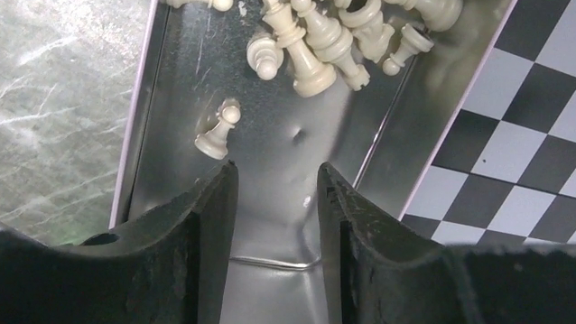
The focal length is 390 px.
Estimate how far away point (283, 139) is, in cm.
19.6
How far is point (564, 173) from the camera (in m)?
0.218
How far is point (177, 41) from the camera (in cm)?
16.7
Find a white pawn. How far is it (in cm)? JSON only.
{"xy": [329, 37], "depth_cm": 16.1}
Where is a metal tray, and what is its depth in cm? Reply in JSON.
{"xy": [374, 129], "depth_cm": 19.9}
